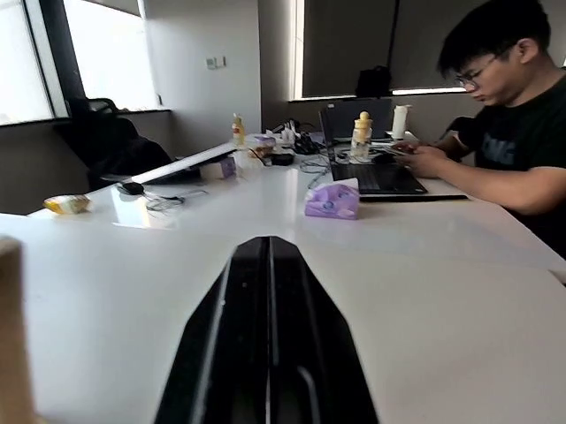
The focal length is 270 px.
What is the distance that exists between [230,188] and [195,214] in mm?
208

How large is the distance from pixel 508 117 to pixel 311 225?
64.7 centimetres

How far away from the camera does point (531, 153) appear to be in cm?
65.0

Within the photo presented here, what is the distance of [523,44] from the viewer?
24.20 inches

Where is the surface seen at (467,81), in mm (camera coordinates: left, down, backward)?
(-527, -400, -730)

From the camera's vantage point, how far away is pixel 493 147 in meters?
0.781

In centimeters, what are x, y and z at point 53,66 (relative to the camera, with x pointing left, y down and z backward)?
(129.3, -95.2, -155.6)

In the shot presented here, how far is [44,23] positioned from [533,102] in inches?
89.23

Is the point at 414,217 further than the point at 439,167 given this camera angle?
No

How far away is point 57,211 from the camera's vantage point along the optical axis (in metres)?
0.684

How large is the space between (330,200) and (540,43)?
621 millimetres

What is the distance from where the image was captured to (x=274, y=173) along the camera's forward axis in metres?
1.001

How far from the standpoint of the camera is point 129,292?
15.99 inches

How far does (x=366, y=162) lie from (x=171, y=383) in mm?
1127

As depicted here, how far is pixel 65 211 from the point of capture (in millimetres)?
683

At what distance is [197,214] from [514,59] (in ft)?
2.807

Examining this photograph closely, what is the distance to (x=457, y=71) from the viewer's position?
732 millimetres

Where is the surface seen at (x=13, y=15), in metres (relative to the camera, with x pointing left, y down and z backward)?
(1.440, -1.182, -1.404)

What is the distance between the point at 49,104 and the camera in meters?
1.644
